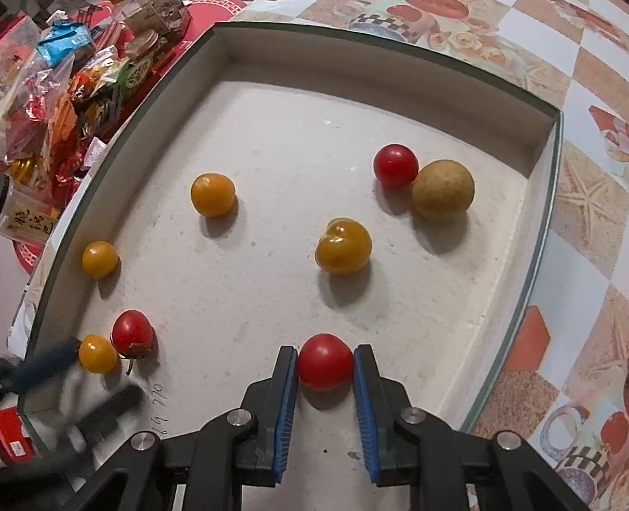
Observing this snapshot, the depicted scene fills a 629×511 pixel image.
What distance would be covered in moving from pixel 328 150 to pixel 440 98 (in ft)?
0.220

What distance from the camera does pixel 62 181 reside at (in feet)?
1.355

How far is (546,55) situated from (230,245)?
0.250 meters

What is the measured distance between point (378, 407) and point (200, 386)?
94 millimetres

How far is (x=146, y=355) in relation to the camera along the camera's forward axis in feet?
0.470

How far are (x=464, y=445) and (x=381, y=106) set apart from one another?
0.159 meters

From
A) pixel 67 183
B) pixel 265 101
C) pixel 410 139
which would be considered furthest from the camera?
pixel 67 183

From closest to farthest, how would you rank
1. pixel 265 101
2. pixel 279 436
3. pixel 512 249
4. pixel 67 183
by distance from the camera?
pixel 279 436 → pixel 512 249 → pixel 265 101 → pixel 67 183

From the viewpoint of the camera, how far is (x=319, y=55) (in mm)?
160

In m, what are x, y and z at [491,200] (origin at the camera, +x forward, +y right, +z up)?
(0.134, 0.084, 0.027)

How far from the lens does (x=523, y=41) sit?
156 mm

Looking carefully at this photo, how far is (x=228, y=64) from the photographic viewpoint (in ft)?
0.623

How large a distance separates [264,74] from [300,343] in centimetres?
16.4

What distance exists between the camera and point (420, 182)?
0.122 m

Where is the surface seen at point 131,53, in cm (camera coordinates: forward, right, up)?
(45.2, -35.5, 39.9)

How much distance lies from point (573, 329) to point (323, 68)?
0.195 m

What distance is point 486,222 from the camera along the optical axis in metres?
0.132

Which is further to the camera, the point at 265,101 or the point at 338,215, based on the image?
the point at 265,101

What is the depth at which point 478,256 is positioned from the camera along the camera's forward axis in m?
0.128

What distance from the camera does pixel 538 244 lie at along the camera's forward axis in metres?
0.095

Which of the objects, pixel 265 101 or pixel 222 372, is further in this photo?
pixel 265 101

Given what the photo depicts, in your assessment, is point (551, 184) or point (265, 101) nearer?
point (551, 184)

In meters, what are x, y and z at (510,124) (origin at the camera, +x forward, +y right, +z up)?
(0.130, 0.099, 0.069)
